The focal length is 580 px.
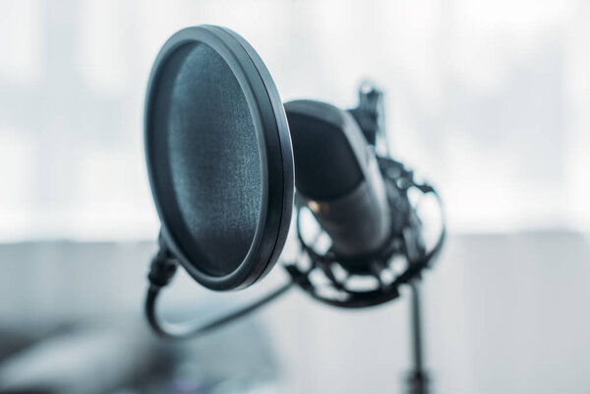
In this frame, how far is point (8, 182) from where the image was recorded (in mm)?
1610

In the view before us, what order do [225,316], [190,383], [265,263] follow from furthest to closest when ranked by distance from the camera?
[190,383] > [225,316] > [265,263]

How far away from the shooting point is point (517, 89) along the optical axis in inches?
59.2

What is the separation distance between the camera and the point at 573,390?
5.18 feet

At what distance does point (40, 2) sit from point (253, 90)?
1.54m

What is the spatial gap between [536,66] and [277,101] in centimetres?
137

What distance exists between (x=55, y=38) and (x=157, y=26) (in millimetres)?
301

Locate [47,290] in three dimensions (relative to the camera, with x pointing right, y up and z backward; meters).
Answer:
(-0.70, -0.26, -1.65)

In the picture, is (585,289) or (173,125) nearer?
(173,125)

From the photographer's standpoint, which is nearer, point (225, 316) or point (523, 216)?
point (225, 316)

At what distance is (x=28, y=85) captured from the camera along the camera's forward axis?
1.63 metres

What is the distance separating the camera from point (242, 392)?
1460mm

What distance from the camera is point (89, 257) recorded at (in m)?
1.66

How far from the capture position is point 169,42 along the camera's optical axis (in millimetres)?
397

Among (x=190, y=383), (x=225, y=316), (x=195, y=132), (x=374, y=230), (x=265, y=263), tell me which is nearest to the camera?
(x=265, y=263)

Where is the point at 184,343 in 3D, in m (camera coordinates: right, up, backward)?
(-0.30, -0.39, -1.56)

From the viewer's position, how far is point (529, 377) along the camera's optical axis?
1.57 m

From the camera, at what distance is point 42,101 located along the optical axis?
1.63m

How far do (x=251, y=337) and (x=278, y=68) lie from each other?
2.39 ft

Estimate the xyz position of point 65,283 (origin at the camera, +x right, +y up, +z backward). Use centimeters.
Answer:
(-66, -25, -166)

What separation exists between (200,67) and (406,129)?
118 cm

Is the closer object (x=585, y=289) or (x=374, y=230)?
(x=374, y=230)

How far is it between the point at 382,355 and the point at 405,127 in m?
0.62
